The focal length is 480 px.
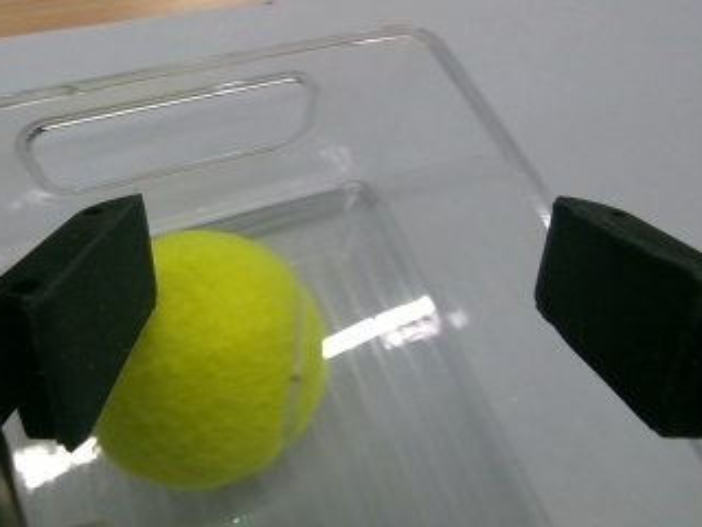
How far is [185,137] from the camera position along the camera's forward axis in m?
0.199

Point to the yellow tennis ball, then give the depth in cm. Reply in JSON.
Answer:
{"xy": [218, 363], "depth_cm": 11.5}

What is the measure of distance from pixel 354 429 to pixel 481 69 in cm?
19.8

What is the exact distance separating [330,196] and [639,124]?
176mm

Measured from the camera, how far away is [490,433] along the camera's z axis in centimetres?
16.4

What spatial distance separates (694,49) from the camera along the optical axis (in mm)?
299

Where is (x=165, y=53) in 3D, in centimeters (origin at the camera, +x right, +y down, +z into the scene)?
(-9.0, -10.1, 22.2)

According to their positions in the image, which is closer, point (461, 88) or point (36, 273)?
point (36, 273)

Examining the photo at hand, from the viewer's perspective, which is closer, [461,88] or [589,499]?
[589,499]

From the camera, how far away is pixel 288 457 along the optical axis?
0.145 m

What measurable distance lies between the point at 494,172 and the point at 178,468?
0.178 m

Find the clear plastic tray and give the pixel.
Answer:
(463, 141)

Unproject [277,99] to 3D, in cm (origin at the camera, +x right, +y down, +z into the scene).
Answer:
(-3.5, -7.6, 21.9)

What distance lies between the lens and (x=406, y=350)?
171 mm

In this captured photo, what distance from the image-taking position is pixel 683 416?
0.074 metres

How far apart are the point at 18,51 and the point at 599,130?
0.285m

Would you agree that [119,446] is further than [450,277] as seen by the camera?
No

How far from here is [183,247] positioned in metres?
0.118

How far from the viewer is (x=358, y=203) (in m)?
0.199
